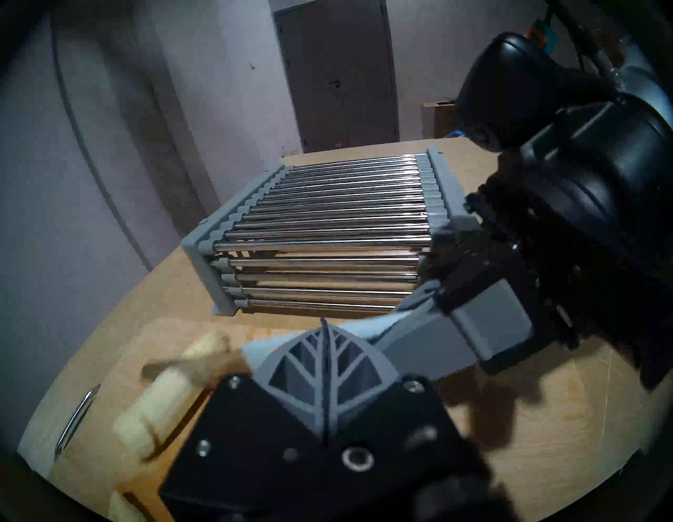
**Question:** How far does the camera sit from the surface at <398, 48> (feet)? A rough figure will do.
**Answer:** I'd say 10 feet.

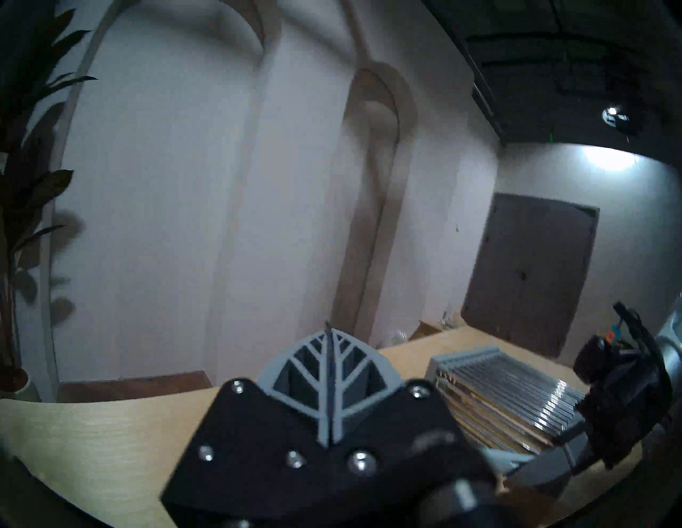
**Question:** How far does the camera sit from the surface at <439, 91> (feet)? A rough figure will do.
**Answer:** I'd say 7 feet.

